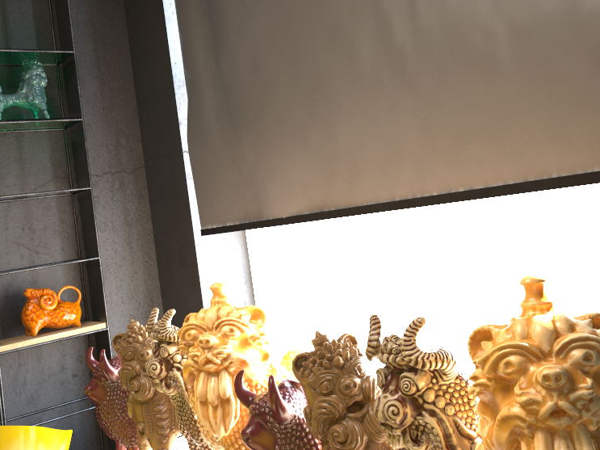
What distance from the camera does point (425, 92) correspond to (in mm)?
2116

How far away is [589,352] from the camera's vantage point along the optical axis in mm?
1092

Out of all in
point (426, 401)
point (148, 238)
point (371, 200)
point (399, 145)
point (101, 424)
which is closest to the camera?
point (426, 401)

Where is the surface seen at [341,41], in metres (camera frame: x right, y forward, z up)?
(0.14, 2.40, 0.63)

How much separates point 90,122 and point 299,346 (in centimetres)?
173

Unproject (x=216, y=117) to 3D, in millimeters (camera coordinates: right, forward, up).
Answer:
(-368, 3125, 471)

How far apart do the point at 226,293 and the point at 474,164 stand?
178cm

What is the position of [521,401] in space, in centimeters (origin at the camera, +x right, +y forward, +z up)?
(33, 109, -26)

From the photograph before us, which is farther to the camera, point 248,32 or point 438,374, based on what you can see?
point 248,32

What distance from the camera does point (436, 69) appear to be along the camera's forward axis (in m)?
2.06

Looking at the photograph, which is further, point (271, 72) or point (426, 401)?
point (271, 72)

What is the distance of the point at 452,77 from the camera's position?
202cm

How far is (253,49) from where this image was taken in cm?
280

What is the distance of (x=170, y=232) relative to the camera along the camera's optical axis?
142 inches

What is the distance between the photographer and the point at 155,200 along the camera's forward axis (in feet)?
12.2

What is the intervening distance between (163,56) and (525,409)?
2787mm

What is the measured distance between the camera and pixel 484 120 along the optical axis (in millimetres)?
1960

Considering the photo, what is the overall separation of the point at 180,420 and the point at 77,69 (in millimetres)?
2007

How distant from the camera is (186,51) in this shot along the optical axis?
3.28m

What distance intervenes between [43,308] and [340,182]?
1680 mm

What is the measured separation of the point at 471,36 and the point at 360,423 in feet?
3.52

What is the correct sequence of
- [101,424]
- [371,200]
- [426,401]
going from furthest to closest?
[101,424] > [371,200] > [426,401]
